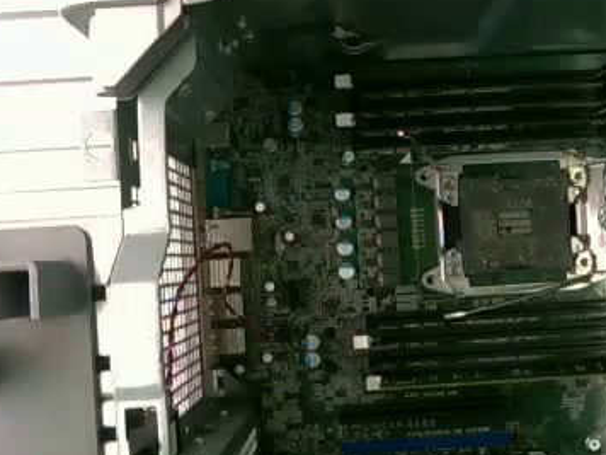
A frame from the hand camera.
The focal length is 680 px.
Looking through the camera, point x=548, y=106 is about 354 mm away.
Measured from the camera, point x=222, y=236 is 338 mm away.
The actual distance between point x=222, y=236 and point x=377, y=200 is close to 82 mm.
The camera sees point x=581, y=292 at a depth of 349 mm.
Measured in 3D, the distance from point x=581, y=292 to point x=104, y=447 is 277 mm.
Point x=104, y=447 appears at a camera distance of 387 mm.
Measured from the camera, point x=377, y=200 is 355 mm away.
